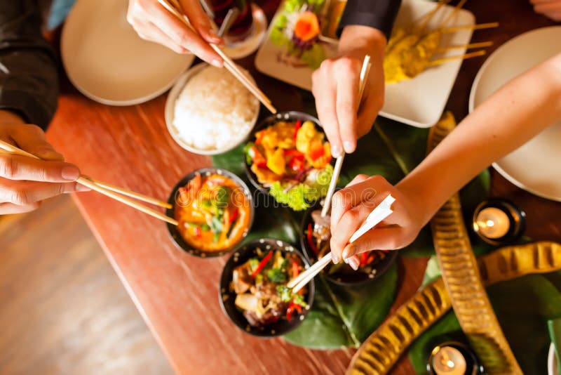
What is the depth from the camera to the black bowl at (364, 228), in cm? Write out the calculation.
Edge pixels: (293, 290), (394, 200)
Physical size across the line of sight ≈ 16.5 cm
Apparent size = sqrt((394 - 293)^2 + (290 - 200)^2) = 135 px
Focal length ≈ 520 px
Distance from the camera = focal length * physical size / apparent size = 520 * 16.5 / 135 = 63.6 cm
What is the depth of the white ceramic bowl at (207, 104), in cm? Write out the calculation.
Edge pixels: (176, 82), (240, 144)
Physical size across the line of sight ≈ 12.0 cm
Apparent size = sqrt((240 - 176)^2 + (144 - 82)^2) = 89 px
Distance from the camera = focal length * physical size / apparent size = 520 * 12.0 / 89 = 70.1 cm
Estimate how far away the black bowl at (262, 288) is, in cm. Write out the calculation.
Edge pixels: (266, 238), (266, 337)
Physical size across the line of sight ≈ 12.1 cm
Apparent size = 337 - 238 = 99 px
Distance from the camera = focal length * physical size / apparent size = 520 * 12.1 / 99 = 63.6 cm
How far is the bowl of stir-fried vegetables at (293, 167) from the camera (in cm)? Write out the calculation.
Edge pixels: (295, 111), (295, 211)
Physical size across the line of sight ≈ 12.7 cm
Apparent size = 211 - 111 = 100 px
Distance from the camera = focal length * physical size / apparent size = 520 * 12.7 / 100 = 66.0 cm
